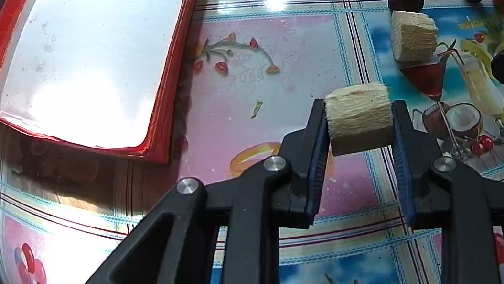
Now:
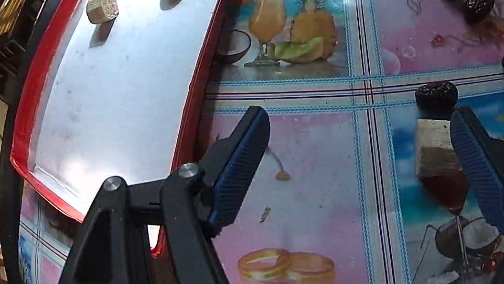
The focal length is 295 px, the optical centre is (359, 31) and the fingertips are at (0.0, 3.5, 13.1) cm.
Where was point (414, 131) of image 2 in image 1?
[390, 27]
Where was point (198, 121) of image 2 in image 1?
[188, 29]
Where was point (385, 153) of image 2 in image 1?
[366, 46]
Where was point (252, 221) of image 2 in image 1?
[244, 117]
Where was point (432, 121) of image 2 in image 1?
[407, 12]
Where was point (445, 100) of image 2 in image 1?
[414, 2]
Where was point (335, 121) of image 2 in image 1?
[318, 22]
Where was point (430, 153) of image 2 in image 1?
[410, 31]
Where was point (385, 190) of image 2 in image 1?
[370, 76]
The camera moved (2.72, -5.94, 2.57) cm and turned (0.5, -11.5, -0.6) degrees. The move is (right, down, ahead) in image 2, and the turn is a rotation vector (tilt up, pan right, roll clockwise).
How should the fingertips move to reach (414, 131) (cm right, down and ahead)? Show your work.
Match in image 1: (390, 27)
Lens distortion: small
Corrected for the turn = (390, 27) rotated by (-0.5, 11.5, 0.6) degrees = (452, 30)
Parallax in y = 30 - 131 = -101 px
Pixels from centre = 30 - 31 = -1 px
Depth = (focal length × move down - pixels from centre × move ahead) / parallax = (295 × (-5.94) - (-1) × 2.57) / (-101) = (-1752.3 - (-2.57)) / (-101) = -1749.73 / (-101) = 17.3 cm
Right of the camera ≈ 3.4 cm
Down from the camera ≈ 6.2 cm
Offset = (right, down, depth) - fingertips = (3.4, 6.2, 17.3) - (0.0, 3.5, 13.1) = (3.4, 2.7, 4.2) cm
Is that point where the fingertips would close? no
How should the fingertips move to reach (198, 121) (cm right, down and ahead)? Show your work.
Match in image 1: (188, 29)
Lens distortion: too large to triangulate
Depth by eye ≈ 15.8 cm
Right of the camera ≈ -10.1 cm
Down from the camera ≈ 5.6 cm
Offset = (right, down, depth) - fingertips = (-10.1, 5.6, 15.8) - (0.0, 3.5, 13.1) = (-10.1, 2.1, 2.7) cm
Is that point where the fingertips would close? no
